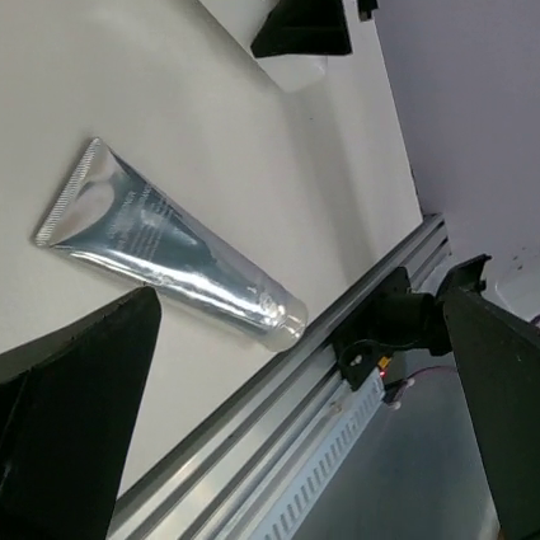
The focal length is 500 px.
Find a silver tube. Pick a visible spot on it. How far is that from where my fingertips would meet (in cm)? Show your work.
Where the fingertips would meet: at (304, 304), depth ~ 14.9 cm
Silver tube: at (163, 249), depth ~ 31.7 cm
Ahead = object depth - fingertip depth = 31.7 - 14.9 = 16.8 cm
Right of the fingertips ~ -9.2 cm
Down from the fingertips ~ -1.3 cm
Straight-line distance = sqrt(ahead**2 + right**2 + down**2) = sqrt(16.8**2 + (-9.2)**2 + (-1.3)**2) = 19.2 cm
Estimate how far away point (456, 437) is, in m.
0.77
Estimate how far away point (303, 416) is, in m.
0.45
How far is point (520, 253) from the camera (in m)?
0.47
